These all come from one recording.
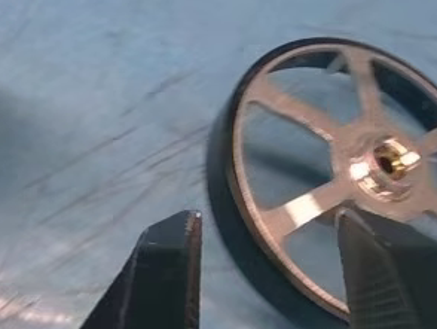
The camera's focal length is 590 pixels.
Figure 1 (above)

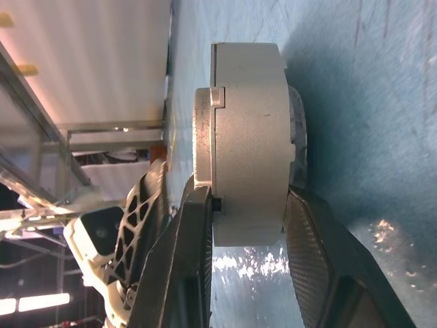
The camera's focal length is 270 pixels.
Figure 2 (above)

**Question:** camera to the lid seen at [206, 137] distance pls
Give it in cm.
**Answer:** approx. 9.0 cm

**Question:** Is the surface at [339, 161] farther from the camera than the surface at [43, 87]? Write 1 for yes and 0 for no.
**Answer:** 0

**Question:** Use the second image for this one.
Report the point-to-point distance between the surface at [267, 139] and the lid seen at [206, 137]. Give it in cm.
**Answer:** approx. 2.0 cm

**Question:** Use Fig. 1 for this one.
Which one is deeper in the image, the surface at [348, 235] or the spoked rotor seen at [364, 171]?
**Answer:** the spoked rotor seen at [364, 171]

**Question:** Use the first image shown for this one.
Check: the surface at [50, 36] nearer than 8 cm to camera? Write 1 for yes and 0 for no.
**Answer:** 0

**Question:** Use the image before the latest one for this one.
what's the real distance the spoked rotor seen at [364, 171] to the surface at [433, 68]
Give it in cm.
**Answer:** approx. 6.8 cm

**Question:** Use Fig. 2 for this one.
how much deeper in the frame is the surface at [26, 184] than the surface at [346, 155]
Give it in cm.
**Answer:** approx. 55.0 cm

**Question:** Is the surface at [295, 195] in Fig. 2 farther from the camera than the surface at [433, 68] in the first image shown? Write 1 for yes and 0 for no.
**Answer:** 0

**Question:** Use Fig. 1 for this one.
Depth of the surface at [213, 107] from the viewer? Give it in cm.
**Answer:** approx. 19.2 cm

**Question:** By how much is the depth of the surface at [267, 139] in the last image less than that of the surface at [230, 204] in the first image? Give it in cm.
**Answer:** 6.6 cm

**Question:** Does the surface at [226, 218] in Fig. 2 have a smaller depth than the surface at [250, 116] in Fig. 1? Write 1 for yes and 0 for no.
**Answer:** 1

